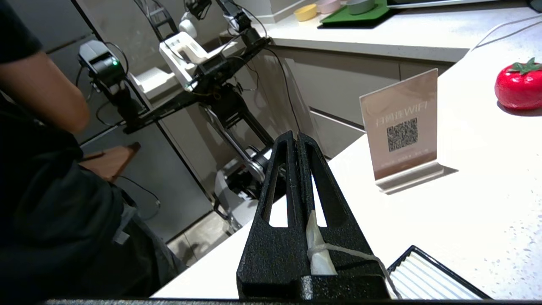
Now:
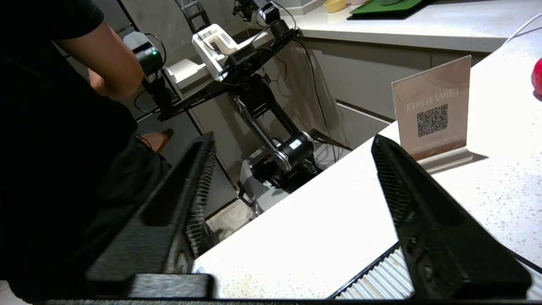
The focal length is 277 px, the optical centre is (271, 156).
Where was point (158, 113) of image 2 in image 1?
[123, 126]
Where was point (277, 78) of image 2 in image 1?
[250, 87]
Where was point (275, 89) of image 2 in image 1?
[249, 98]
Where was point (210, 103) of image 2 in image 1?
[181, 113]
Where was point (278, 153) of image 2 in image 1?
[252, 164]
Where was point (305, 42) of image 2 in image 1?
[277, 51]
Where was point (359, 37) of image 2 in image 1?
[330, 46]
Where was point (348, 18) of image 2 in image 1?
[318, 26]
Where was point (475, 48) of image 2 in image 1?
[441, 57]
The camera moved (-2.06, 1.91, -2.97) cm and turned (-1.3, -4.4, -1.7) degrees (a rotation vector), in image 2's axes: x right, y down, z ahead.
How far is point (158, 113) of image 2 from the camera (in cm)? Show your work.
Same point in image 1: (123, 126)
Lens distortion: small
Without the rotation = (123, 126) rotated by (1.3, 4.4, 1.7) degrees = (150, 117)
Disparity in x = 150 − 158 = -8 px, too small to triangulate
Estimated depth ≈ 136.5 cm
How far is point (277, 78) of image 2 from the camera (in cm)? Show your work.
Same point in image 1: (250, 87)
Lens distortion: small
Without the rotation = (250, 87) rotated by (1.3, 4.4, 1.7) degrees = (273, 80)
Disparity in x = 273 − 277 = -4 px, too small to triangulate
Estimated depth ≈ 166.3 cm
